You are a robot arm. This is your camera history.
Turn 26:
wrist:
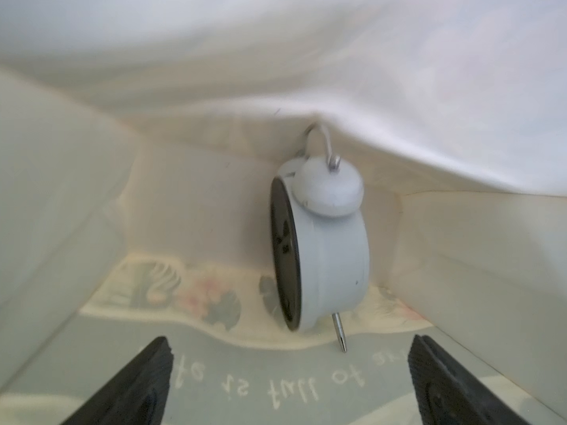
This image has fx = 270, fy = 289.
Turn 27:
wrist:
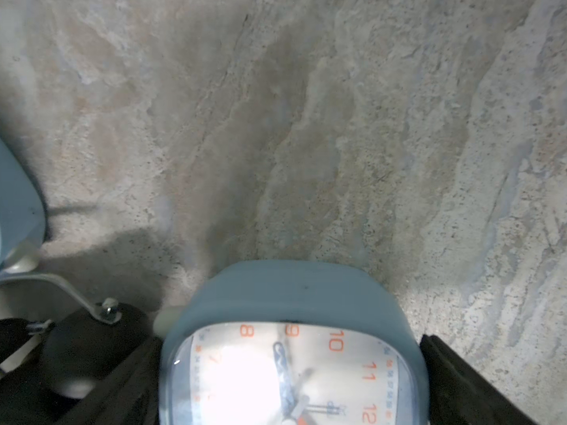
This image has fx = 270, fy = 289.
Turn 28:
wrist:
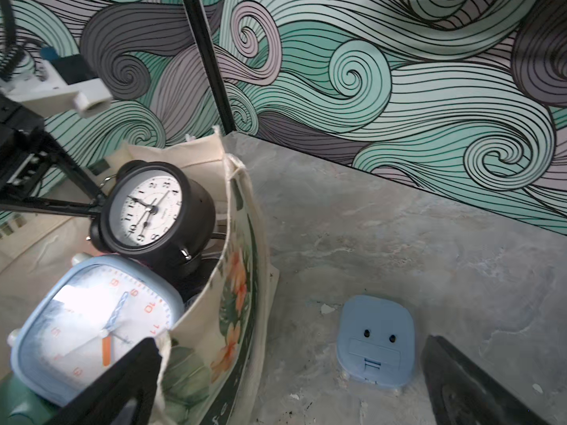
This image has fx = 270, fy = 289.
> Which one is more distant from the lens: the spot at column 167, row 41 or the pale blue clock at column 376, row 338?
spot at column 167, row 41
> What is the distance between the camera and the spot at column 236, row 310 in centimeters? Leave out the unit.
20.2
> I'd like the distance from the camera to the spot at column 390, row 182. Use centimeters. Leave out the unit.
58.2
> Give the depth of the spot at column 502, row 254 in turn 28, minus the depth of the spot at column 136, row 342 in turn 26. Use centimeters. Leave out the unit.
17.4
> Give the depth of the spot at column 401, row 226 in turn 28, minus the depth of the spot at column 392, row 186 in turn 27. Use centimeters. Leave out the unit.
38.4
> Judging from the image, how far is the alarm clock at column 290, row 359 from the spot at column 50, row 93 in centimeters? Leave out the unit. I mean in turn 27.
13.6
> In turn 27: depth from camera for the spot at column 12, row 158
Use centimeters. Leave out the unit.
11.2
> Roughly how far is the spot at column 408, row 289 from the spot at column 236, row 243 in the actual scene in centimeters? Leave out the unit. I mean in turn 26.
21.8
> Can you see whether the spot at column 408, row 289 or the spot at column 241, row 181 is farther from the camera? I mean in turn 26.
spot at column 408, row 289
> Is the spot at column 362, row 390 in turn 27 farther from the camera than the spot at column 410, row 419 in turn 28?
nope
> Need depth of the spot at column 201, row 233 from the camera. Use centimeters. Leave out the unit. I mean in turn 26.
27.8
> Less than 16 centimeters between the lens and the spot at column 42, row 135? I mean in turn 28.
nope
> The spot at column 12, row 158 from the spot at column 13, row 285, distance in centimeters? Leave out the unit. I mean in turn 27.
5.9
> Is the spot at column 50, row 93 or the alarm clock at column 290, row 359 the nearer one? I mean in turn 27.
alarm clock at column 290, row 359
